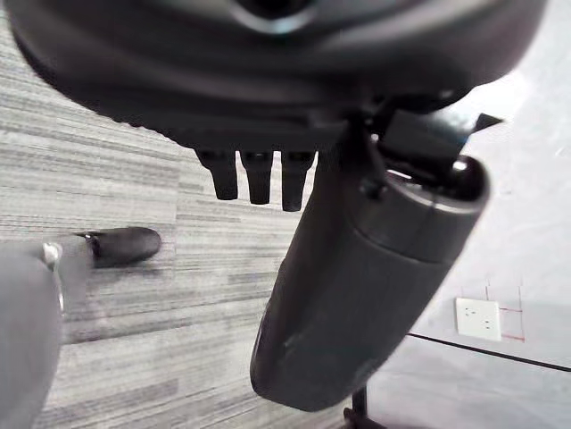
<question>Would you say the spot at pixel column 251, row 304 or the spot at pixel column 351, row 75 is farther from the camera?
A: the spot at pixel column 351, row 75
B: the spot at pixel column 251, row 304</question>
<answer>B</answer>
<question>Distance, the spot at pixel column 456, row 370 to the spot at pixel column 25, row 94?
A: 1122 millimeters
B: 2197 millimeters</question>
<answer>A</answer>
<question>How far off is the spot at pixel column 262, row 219 from whoever took this picture?
A: 774 millimeters
B: 1352 millimeters</question>
<answer>A</answer>
<question>In terms of distance from the camera, does the spot at pixel column 453, row 360 exceed the spot at pixel column 307, row 141?
A: No
B: Yes</question>
<answer>B</answer>
<question>Straight-line distance, the spot at pixel column 453, row 360 to the spot at pixel column 351, row 75?
A: 281 millimeters
B: 493 millimeters
C: 865 millimeters
D: 1518 millimeters</question>
<answer>C</answer>
<question>Distance between the spot at pixel column 262, row 219 and the spot at pixel column 251, row 304 please
A: 234 millimeters
B: 159 millimeters</question>
<answer>A</answer>
